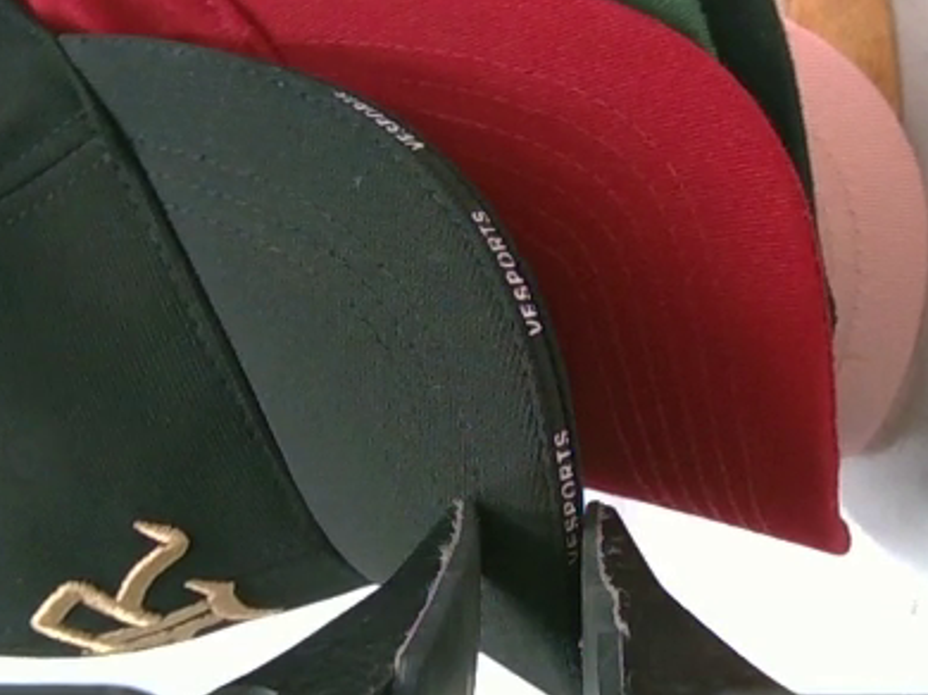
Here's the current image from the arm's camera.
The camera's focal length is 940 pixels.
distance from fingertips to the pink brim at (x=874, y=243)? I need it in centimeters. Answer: 9.8 cm
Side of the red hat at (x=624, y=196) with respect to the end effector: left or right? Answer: right
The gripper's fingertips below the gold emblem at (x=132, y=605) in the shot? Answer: no
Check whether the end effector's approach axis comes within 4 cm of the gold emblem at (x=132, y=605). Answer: no
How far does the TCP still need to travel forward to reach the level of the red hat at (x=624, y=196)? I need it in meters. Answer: 0.044 m
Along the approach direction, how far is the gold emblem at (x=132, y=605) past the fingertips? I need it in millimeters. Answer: 14 mm
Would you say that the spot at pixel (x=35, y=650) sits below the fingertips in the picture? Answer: yes
